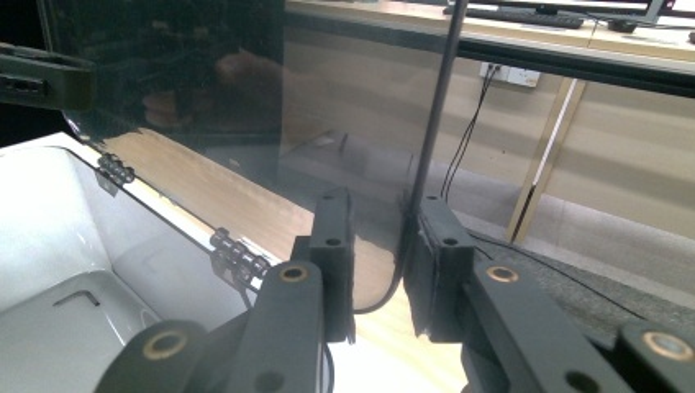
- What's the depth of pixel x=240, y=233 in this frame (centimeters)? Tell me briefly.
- It's 15 cm away.
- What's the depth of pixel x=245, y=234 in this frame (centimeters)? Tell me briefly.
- It's 15 cm away.
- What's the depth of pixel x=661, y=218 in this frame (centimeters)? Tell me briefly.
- It's 105 cm away.
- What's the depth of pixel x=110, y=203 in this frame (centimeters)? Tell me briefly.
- It's 20 cm away.
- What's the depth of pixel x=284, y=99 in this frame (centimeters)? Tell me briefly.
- It's 11 cm away.
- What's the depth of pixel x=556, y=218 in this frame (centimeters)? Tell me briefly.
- It's 135 cm away.
